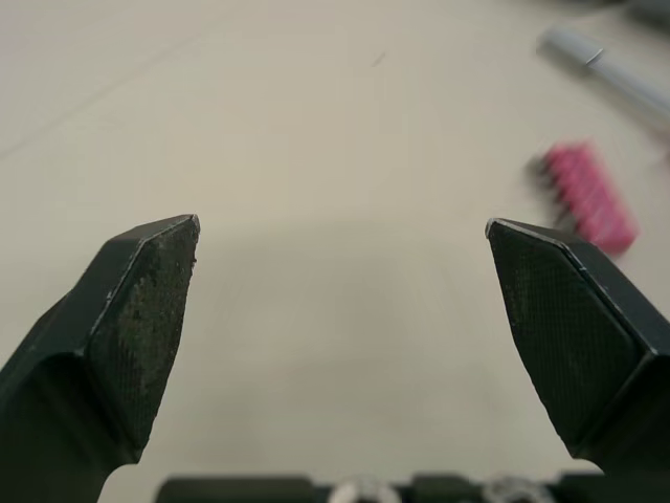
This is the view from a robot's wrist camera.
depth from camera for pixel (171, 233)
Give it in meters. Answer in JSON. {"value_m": 0.082}
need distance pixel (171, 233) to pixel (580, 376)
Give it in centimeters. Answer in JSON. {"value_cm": 7.9}
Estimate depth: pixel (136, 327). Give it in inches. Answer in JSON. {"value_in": 2.6}
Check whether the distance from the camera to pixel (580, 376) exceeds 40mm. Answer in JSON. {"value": true}
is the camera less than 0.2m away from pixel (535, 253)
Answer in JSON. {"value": true}
